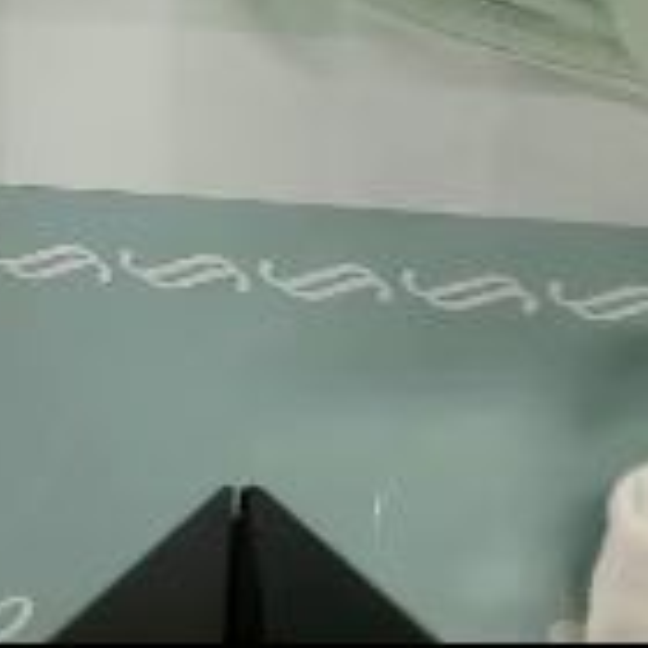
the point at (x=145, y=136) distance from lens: 0.265 m.
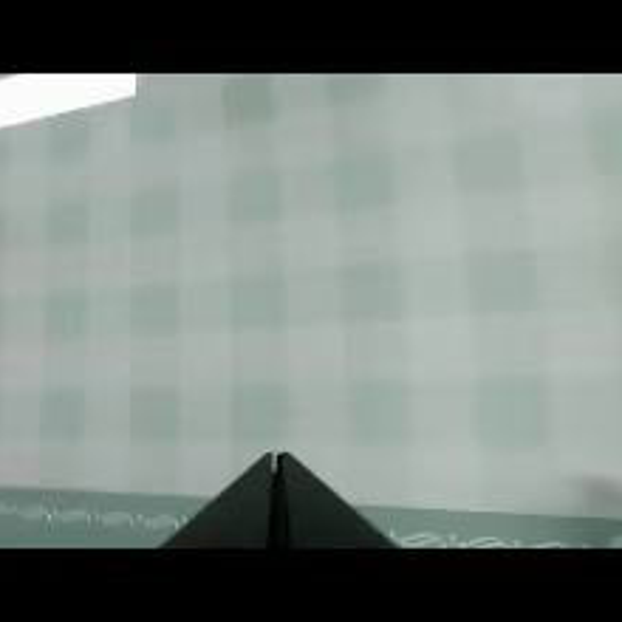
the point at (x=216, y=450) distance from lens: 0.432 m.
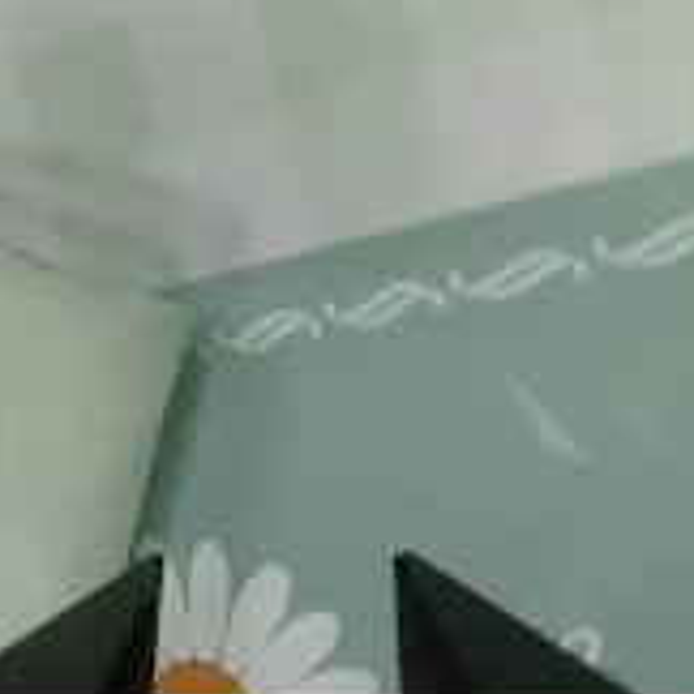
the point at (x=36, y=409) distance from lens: 0.298 m.
